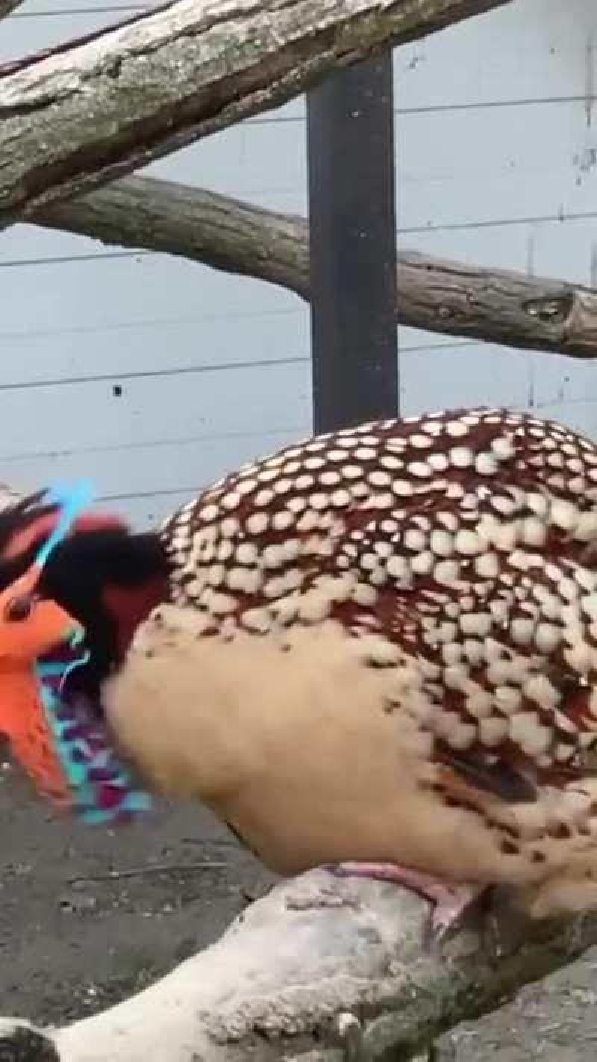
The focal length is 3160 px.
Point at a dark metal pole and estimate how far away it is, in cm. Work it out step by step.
Location: (352, 245)
Opposite edges: (352, 66), (352, 421)
Apparent span = 421 - 66 = 355 px
Actual span: about 25.0 cm
Distance from the camera = focal length * actual span / apparent span = 3160 * 25.0 / 355 = 222.5 cm
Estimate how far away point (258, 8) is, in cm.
149.3
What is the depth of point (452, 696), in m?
1.563
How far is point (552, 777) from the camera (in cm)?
157.6
